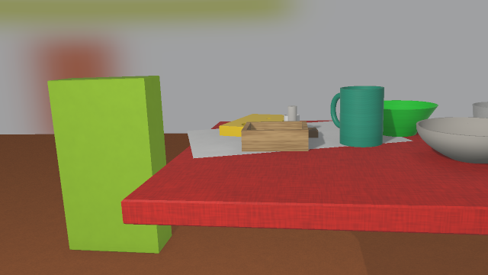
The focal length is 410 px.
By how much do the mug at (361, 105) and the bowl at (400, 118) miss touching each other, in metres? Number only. 0.006
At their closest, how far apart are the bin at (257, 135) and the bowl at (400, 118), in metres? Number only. 0.109
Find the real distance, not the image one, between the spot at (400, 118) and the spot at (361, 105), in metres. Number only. 0.096
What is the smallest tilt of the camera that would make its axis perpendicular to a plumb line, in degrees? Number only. 12
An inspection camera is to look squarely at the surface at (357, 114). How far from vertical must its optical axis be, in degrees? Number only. 90
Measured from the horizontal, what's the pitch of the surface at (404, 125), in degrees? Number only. 57
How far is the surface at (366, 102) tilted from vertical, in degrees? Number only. 0
